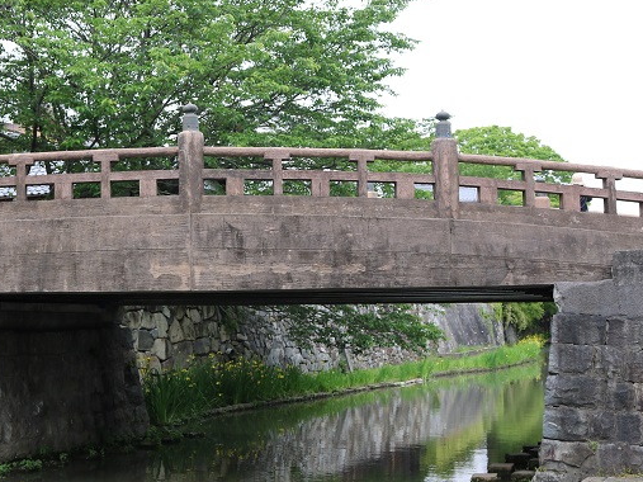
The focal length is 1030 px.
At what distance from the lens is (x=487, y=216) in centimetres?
1090

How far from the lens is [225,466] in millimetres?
14626

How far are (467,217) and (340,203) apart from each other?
51.9 inches

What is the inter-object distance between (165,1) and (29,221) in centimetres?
546

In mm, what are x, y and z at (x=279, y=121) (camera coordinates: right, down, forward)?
(-670, -1910, 16400)

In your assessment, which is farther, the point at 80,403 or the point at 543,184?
the point at 80,403

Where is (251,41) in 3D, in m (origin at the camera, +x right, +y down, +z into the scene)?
(-1.09, -3.13, 16.07)

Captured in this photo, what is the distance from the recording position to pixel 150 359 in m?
19.8

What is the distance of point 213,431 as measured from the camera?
18228 millimetres

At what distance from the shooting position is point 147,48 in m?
15.0

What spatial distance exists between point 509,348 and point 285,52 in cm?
2494

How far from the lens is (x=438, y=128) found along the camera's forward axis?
438 inches

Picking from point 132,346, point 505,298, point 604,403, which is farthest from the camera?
point 132,346

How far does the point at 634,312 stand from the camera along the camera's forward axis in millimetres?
10425

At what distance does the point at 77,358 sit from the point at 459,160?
736cm

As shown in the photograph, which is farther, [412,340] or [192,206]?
[412,340]

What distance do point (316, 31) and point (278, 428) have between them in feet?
24.3

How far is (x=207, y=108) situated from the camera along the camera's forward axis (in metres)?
15.1

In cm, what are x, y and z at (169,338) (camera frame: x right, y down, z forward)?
(-307, 196, 2065)

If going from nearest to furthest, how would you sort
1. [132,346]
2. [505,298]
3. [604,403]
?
[604,403], [505,298], [132,346]

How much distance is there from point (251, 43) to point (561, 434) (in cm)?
734

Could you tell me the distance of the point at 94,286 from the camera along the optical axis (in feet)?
34.6

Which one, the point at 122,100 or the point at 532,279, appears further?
the point at 122,100
